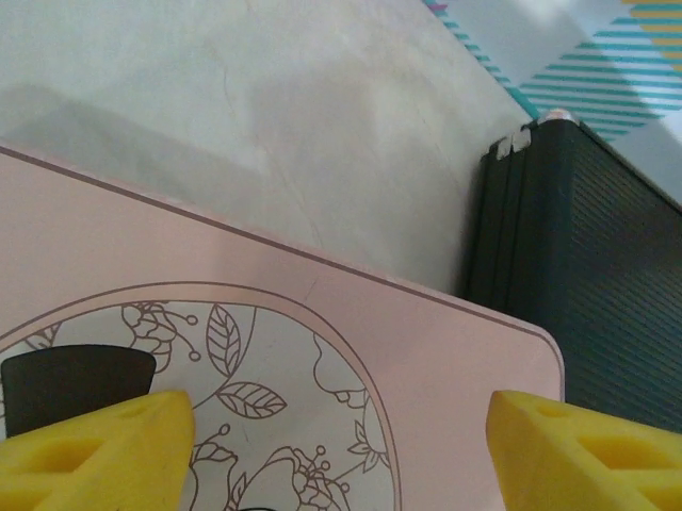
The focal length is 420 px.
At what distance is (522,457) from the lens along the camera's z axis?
3.05 inches

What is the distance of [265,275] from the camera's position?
0.112m

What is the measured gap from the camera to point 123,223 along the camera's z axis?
99mm

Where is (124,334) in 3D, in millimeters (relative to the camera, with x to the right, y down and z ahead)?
(-48, 18, 96)

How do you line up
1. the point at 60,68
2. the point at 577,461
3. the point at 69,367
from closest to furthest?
1. the point at 577,461
2. the point at 69,367
3. the point at 60,68

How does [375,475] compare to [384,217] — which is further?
[384,217]

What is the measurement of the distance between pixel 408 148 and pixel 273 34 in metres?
0.101

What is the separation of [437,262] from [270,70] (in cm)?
14.3

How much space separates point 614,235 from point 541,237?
5.3cm

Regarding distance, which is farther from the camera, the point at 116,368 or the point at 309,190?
the point at 309,190

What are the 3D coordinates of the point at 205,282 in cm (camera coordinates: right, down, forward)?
(-3.3, 0.6, 10.5)

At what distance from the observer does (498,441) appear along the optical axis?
0.290 ft

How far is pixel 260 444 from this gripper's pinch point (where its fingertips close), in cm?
2.7

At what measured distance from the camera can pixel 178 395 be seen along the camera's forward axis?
87 millimetres

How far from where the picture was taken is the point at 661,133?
0.323 m

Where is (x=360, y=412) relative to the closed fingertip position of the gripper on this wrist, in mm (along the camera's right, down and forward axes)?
(7, 9, 27)

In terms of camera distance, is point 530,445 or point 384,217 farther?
point 384,217

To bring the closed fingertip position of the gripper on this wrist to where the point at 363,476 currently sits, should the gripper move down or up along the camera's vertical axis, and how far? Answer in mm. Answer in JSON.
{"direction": "down", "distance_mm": 27}

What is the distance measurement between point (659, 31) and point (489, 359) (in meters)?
0.278

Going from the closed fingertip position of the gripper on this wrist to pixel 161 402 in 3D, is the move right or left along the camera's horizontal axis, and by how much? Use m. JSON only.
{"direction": "left", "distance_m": 0.035}

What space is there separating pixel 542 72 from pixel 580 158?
0.137 m

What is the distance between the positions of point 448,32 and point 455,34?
0.010 meters

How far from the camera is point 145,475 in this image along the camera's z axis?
0.236ft

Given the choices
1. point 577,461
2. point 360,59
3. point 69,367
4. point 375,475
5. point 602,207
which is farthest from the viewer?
point 360,59

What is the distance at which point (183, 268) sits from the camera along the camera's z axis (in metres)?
0.104

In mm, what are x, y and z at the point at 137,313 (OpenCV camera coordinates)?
(-46, 13, 98)

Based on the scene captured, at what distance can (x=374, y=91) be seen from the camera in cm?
25.4
